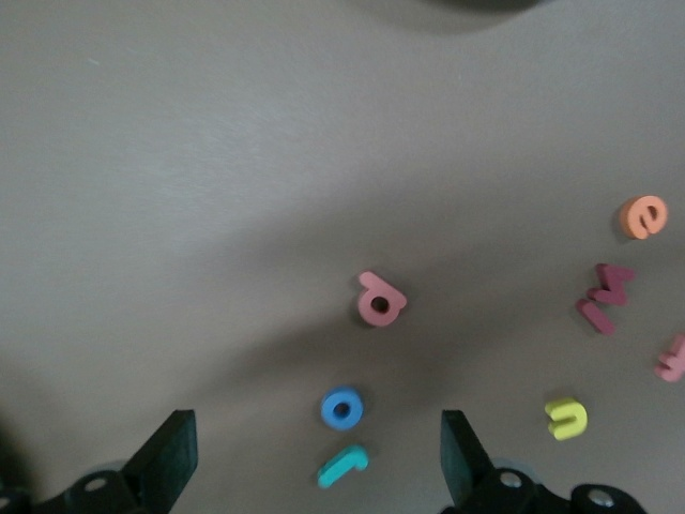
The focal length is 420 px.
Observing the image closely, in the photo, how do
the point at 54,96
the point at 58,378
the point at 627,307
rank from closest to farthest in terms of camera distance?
1. the point at 54,96
2. the point at 58,378
3. the point at 627,307

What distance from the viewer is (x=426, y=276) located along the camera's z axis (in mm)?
252

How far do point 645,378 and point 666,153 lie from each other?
0.149 meters

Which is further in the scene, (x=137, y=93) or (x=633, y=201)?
(x=633, y=201)

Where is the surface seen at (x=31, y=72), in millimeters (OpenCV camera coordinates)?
(-162, -98, 213)

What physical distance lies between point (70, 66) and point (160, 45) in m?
0.047

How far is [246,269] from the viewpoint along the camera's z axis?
0.788 ft

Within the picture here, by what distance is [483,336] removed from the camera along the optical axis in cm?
26.2

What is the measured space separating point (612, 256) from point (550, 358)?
0.249ft

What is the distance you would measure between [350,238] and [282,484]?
6.45 inches

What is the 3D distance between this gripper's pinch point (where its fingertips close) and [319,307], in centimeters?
9.1

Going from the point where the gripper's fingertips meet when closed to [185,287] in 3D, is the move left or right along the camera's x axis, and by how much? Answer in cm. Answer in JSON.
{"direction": "left", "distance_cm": 8.2}

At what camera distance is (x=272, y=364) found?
251 mm

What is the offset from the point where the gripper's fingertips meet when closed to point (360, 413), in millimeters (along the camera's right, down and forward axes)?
(19, 31, 90)

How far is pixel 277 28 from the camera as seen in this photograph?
0.221 m

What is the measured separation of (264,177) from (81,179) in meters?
0.098

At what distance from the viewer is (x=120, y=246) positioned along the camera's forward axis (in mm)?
231

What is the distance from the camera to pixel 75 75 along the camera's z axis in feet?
0.705

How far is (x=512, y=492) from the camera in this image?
0.099 meters

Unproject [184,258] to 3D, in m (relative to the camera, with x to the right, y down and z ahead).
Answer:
(-0.092, -0.002, 0.236)

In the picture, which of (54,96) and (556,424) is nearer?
(54,96)

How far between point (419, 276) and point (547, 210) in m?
0.089

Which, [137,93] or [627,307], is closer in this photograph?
[137,93]

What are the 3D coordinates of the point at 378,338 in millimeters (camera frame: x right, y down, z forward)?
(20, 47, 255)

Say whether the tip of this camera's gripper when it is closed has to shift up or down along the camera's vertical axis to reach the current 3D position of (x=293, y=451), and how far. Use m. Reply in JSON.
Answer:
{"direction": "down", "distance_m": 0.058}

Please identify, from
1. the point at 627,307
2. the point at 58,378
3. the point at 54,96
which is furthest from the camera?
the point at 627,307

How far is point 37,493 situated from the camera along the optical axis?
24.8 centimetres
